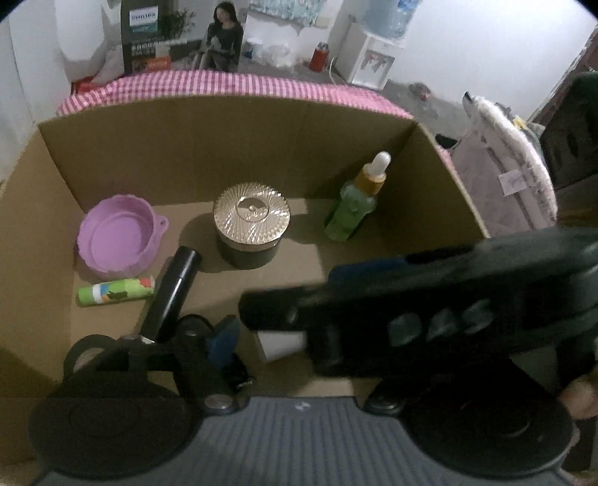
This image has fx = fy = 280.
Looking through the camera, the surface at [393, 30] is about 1.126 m away.
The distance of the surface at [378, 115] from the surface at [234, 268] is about 0.166 m.
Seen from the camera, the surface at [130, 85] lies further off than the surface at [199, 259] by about 0.058 m.
